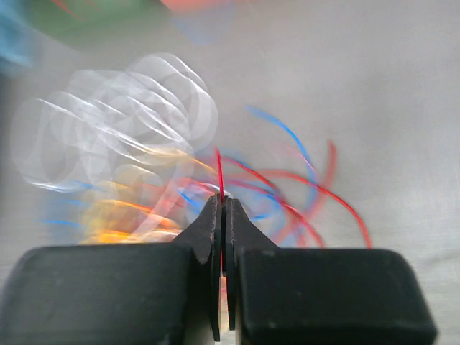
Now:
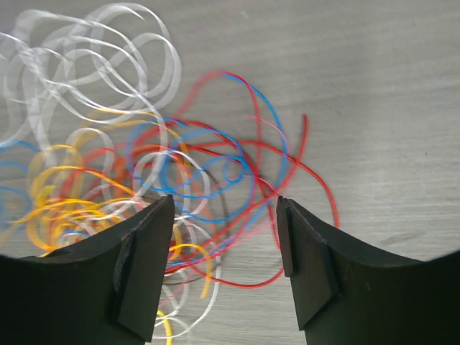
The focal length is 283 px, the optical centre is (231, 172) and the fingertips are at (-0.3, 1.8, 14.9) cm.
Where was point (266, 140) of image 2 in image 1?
[293, 170]
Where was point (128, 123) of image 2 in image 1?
[168, 161]
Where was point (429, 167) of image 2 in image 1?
out of view
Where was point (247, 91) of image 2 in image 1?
[273, 125]
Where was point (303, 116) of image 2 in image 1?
[329, 143]
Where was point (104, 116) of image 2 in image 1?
[146, 154]
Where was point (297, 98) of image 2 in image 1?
[320, 126]
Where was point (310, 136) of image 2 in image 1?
[336, 162]
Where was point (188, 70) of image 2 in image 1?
[221, 111]
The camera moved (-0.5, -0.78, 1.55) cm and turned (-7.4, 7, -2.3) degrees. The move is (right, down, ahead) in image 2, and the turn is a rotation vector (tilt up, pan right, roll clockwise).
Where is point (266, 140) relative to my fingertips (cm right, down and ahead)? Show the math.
Match in image 1: (293, 170)
Lens distortion: small
With the camera's turn undone = (293, 170) rotated by (7.4, -7, 2.3) degrees = (259, 135)
Disparity in x = 259 − 266 = -7 px, too small to triangulate
Depth ≈ 27.5 cm
Right of the camera = (x − centre x) × depth ÷ focal length = (266 − 231) × 27.5 ÷ 283 = 3.4 cm
Down from the camera = (y − centre y) × depth ÷ focal length = (140 − 172) × 27.5 ÷ 283 = -3.1 cm
Offset = (right, down, depth) − fingertips = (3.4, -3.1, 27.5) − (-0.3, 1.8, 14.9) = (3.7, -4.9, 12.6) cm
Would the fingertips close on that exact spot? no
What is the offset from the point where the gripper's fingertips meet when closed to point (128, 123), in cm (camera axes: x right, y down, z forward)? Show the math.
Match in image 1: (168, 161)
Lens distortion: small
With the camera's turn undone = (168, 161) rotated by (7.4, -7, 2.3) degrees = (131, 120)
Disparity in x = 131 − 128 = 3 px, too small to triangulate
Depth ≈ 30.6 cm
Right of the camera = (x − centre x) × depth ÷ focal length = (128 − 231) × 30.6 ÷ 283 = -11.1 cm
Down from the camera = (y − centre y) × depth ÷ focal length = (123 − 172) × 30.6 ÷ 283 = -5.3 cm
Offset = (right, down, depth) − fingertips = (-11.1, -5.3, 30.6) − (-0.3, 1.8, 14.9) = (-10.8, -7.1, 15.7) cm
Would the fingertips close on that exact spot? no
